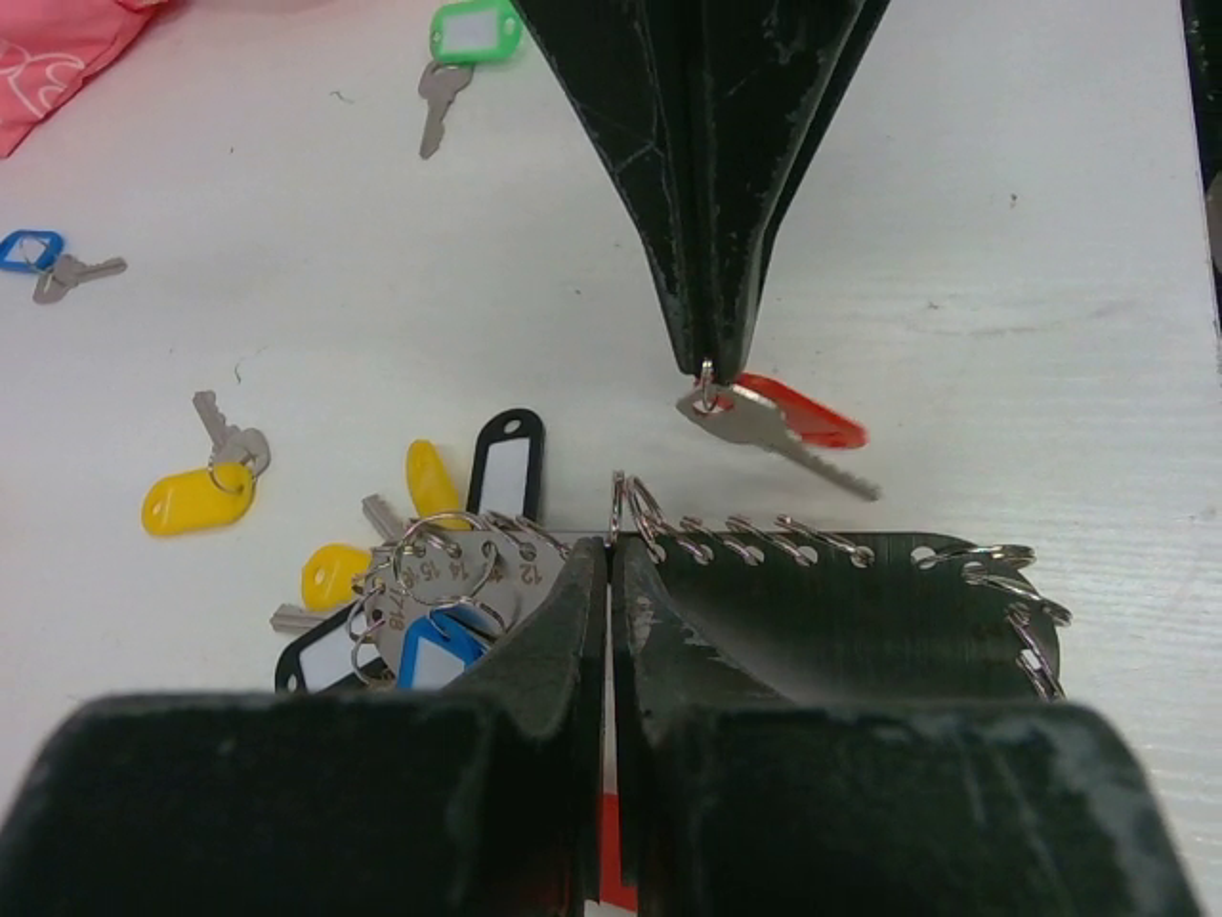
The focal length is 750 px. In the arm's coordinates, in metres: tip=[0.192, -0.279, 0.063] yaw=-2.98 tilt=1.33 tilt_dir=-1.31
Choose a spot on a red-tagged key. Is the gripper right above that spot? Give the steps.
Red-tagged key: pixel (850, 434)
Where the gripper would land: (680, 607)
Gap right in the image ~ 0.048 m
Gap up in the image ~ 0.040 m
Image right, in the arm's axes = (cos(yaw), sin(yaw)) = (cos(-2.98), sin(-2.98)) = (-0.987, -0.161)
Image up, in the arm's axes = (-sin(yaw), cos(yaw)) = (0.161, -0.987)
Move = gap right * image right + gap up * image up = 0.048 * (-0.987, -0.161) + 0.040 * (0.161, -0.987) = (-0.041, -0.047) m
New position = tip + move = (0.192, -0.279) + (-0.041, -0.047) = (0.151, -0.326) m
Length of the move = sqrt((-0.041)**2 + (-0.047)**2) = 0.062 m
Lined up (within 0.02 m)? 0.062 >= 0.02, so no
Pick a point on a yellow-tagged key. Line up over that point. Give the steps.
Yellow-tagged key: pixel (188, 501)
Where the gripper would land: (680, 607)
Gap right in the image ~ -0.170 m
Gap up in the image ~ 0.048 m
Image right, in the arm's axes = (cos(yaw), sin(yaw)) = (cos(-2.98), sin(-2.98)) = (-0.987, -0.161)
Image up, in the arm's axes = (-sin(yaw), cos(yaw)) = (0.161, -0.987)
Move = gap right * image right + gap up * image up = -0.170 * (-0.987, -0.161) + 0.048 * (0.161, -0.987) = (0.176, -0.020) m
New position = tip + move = (0.192, -0.279) + (0.176, -0.020) = (0.368, -0.299) m
Length of the move = sqrt(0.176**2 + (-0.020)**2) = 0.177 m
Already lined up (within 0.02 m)? 0.177 >= 0.02, so no
